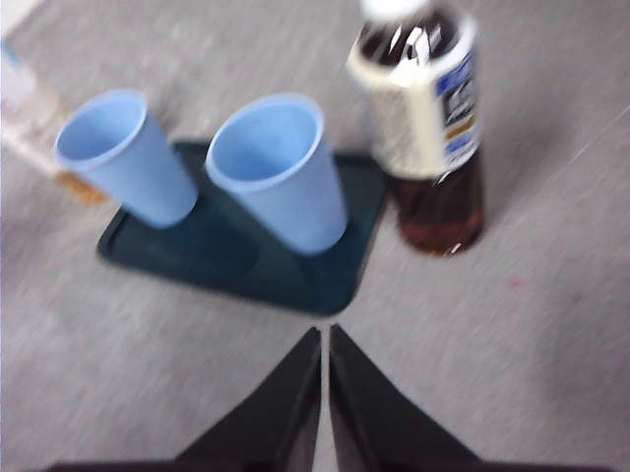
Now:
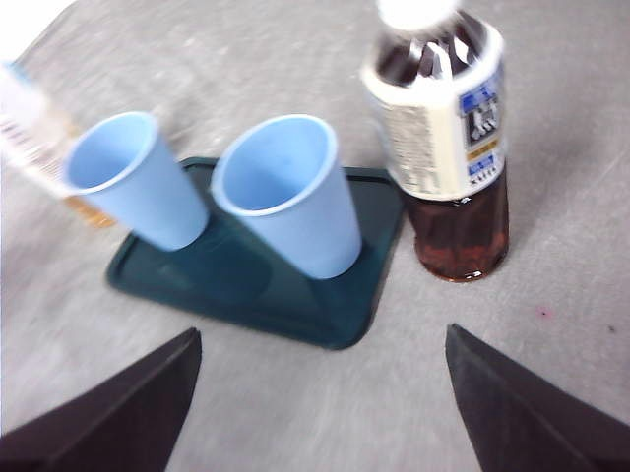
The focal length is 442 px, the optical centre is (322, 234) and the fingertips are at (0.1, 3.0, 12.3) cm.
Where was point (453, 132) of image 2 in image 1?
[431, 112]
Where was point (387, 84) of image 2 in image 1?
[370, 67]
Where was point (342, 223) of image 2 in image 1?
[328, 201]
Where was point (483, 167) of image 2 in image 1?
[459, 147]
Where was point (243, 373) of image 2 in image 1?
[234, 338]
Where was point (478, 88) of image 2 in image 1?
[454, 71]
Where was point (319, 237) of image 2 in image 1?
[307, 212]
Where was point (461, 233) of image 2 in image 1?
[439, 209]
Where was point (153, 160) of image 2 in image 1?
[144, 138]
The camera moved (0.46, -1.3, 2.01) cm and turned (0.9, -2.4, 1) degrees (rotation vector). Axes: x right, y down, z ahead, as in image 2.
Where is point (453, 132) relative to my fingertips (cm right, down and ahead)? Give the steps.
In image 1: (431, 112)
Lens distortion: small
Corrected for the turn = (431, 112) rotated by (-0.9, 2.4, -1) degrees = (448, 116)
Shift in y = 116 - 132 = -16 px
Pixels from centre = 116 - 234 = -118 px
Depth = (focal length * move down - pixels from centre * move ahead) / shift = (442 * (-1.3) - (-118) * 2.01) / (-16) = (-574.6 - (-237.18)) / (-16) = -337.42 / (-16) = 21.1 cm
Right of the camera = (x - centre x) * depth / focal length = (453 - 322) * 21.1 / 442 = 6.3 cm
Down from the camera = (y - centre y) * depth / focal length = (132 - 234) * 21.1 / 442 = -4.9 cm
From the fingertips = (right, down, depth) - fingertips = (6.3, -4.9, 21.1) - (0.1, 3.0, 12.3) = (6.2, -7.9, 8.8) cm
Would closing now pinch that exact spot? no
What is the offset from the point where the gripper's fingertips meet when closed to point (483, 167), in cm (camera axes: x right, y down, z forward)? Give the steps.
In image 1: (459, 147)
Lens distortion: small
Corrected for the turn = (459, 147) rotated by (-0.9, 2.4, -1) degrees = (478, 150)
Shift in y = 150 - 167 = -17 px
Pixels from centre = 150 - 234 = -84 px
Depth = (focal length * move down - pixels from centre * move ahead) / shift = (442 * (-1.3) - (-84) * 2.01) / (-17) = (-574.6 - (-168.84)) / (-17) = -405.76 / (-17) = 23.9 cm
Right of the camera = (x - centre x) * depth / focal length = (483 - 322) * 23.9 / 442 = 8.7 cm
Down from the camera = (y - centre y) * depth / focal length = (167 - 234) * 23.9 / 442 = -3.6 cm
From the fingertips = (right, down, depth) - fingertips = (8.7, -3.6, 23.9) - (0.1, 3.0, 12.3) = (8.6, -6.6, 11.6) cm
Would closing now pinch that exact spot? no
